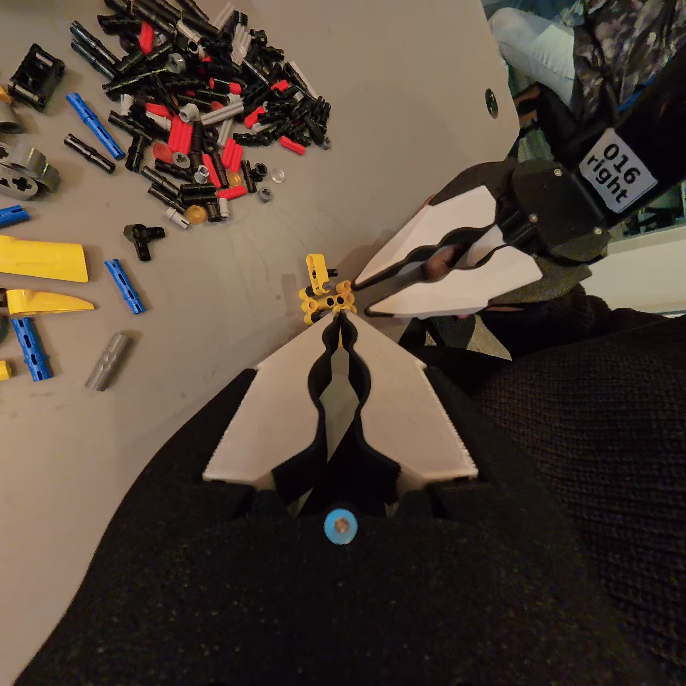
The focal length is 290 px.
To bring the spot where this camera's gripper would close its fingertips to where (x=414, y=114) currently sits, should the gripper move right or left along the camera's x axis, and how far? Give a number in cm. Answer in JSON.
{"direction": "right", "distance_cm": 6.6}

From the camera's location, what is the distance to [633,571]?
12.2 centimetres

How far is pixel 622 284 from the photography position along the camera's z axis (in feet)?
7.385

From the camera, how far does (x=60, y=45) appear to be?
0.384 feet

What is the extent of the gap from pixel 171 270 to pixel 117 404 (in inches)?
2.54

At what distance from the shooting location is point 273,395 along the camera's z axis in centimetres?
8.5

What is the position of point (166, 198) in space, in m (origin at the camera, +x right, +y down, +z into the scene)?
(-0.082, -0.067, 0.133)

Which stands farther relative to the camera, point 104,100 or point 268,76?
point 268,76

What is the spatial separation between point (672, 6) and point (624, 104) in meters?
0.277

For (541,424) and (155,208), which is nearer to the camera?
(155,208)

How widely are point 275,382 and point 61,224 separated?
0.112 metres

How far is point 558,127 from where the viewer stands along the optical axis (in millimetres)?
1424

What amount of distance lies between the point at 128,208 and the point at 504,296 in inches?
7.40

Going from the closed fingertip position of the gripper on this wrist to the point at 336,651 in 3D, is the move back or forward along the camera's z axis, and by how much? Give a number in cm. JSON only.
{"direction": "back", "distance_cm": 11.4}

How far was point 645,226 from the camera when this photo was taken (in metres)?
3.803

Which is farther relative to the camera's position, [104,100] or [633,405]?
[633,405]

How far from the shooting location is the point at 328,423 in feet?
0.629

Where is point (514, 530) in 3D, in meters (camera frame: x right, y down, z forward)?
(0.033, 0.036, 0.055)

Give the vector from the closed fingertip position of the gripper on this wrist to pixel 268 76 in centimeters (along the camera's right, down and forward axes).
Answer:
(-4.3, -14.1, 1.5)

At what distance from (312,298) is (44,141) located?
0.428 feet

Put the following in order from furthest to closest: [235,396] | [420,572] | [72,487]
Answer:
1. [72,487]
2. [235,396]
3. [420,572]

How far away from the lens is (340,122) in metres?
0.208

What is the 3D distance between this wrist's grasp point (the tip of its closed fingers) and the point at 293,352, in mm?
56

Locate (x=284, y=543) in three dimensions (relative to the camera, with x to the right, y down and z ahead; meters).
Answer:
(-0.010, 0.034, 0.049)

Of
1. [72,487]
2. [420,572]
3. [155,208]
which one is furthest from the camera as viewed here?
[155,208]

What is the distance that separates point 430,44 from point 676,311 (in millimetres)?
2934

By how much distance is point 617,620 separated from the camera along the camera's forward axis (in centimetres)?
11.6
